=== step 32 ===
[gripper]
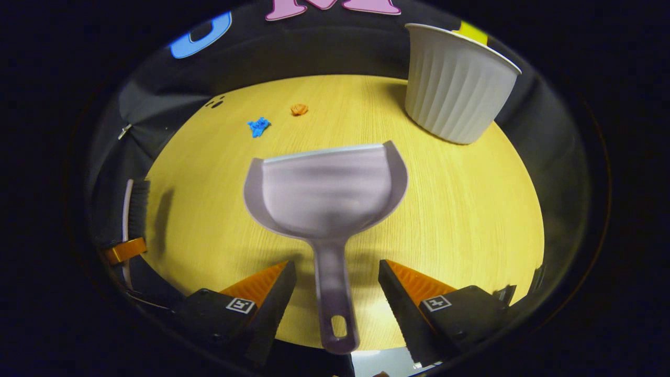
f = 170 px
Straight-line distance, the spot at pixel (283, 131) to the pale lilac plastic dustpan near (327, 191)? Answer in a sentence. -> The spot at pixel (283, 131) and the pale lilac plastic dustpan near (327, 191) are 17.2 centimetres apart.
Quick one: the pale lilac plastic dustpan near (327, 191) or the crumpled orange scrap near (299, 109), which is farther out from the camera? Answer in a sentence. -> Of the crumpled orange scrap near (299, 109) and the pale lilac plastic dustpan near (327, 191), the one sitting further away is the crumpled orange scrap.
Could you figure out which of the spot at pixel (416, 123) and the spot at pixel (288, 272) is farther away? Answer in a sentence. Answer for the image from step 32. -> Seen from the camera, of the spot at pixel (416, 123) and the spot at pixel (288, 272) the further one is the spot at pixel (416, 123).
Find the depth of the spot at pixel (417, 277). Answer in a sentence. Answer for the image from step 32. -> In camera coordinates, the spot at pixel (417, 277) has a depth of 10.1 centimetres.
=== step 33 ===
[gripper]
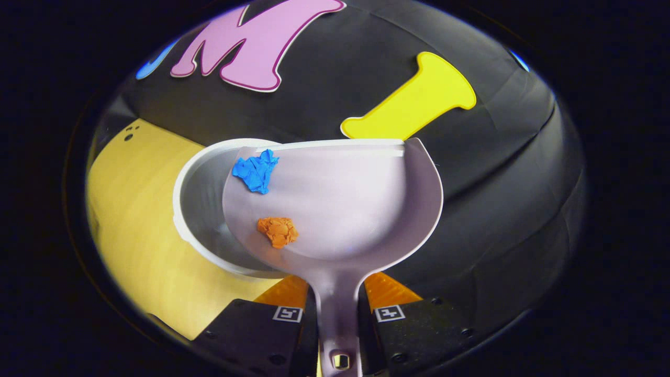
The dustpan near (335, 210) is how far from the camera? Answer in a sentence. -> The dustpan near (335, 210) is at a depth of 16.0 centimetres.
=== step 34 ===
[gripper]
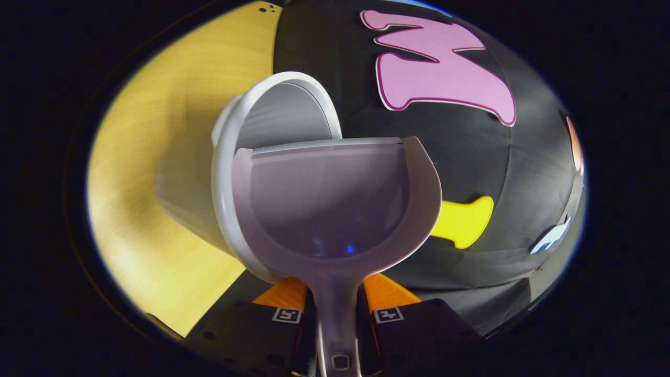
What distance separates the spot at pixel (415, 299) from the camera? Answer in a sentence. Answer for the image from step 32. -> Seen from the camera, the spot at pixel (415, 299) lies at a depth of 7.3 centimetres.
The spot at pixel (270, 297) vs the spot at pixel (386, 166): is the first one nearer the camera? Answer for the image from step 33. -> Yep
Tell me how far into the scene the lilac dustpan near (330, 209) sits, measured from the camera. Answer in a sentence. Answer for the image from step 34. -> The lilac dustpan near (330, 209) appears at a camera distance of 15.9 centimetres.
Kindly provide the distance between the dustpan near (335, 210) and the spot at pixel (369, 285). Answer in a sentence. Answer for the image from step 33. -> The distance of the dustpan near (335, 210) from the spot at pixel (369, 285) is about 8.6 centimetres.
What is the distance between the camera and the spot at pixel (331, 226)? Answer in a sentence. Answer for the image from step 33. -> The picture puts the spot at pixel (331, 226) at a depth of 15.3 centimetres.
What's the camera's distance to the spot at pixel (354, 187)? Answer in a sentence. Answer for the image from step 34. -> Along the camera's viewing axis, the spot at pixel (354, 187) is 16.4 centimetres out.
